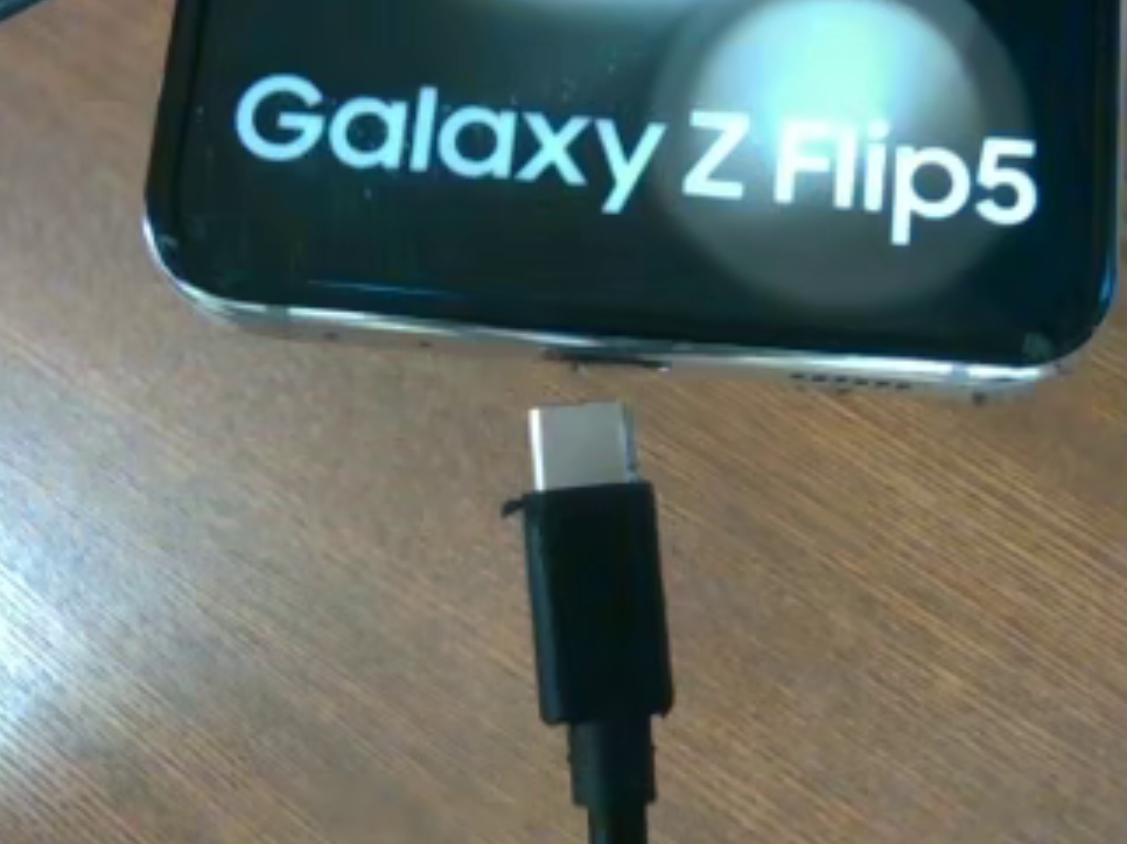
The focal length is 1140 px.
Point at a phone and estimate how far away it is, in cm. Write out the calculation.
Pixel: (600, 120)
Endpoints: (155, 136), (1118, 136)
Apparent size = 1118 - 155 = 963 px
True size ≈ 7.1 cm
Depth = focal length × true size / apparent size = 1140 × 7.1 / 963 = 8.4 cm
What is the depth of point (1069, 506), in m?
0.288
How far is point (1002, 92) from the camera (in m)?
0.083
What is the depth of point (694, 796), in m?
0.283
